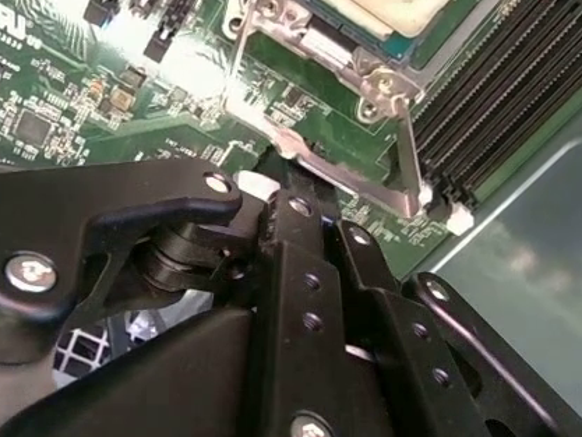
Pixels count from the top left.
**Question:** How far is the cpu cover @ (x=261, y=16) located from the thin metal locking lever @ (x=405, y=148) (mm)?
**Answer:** 68

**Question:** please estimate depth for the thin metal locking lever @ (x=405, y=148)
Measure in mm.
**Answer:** 198

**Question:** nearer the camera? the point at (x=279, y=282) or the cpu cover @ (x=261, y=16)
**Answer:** point at (x=279, y=282)

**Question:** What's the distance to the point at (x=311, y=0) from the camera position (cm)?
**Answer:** 17.2

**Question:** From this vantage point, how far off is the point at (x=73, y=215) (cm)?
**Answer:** 8.2

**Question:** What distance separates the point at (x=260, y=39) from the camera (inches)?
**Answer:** 7.2

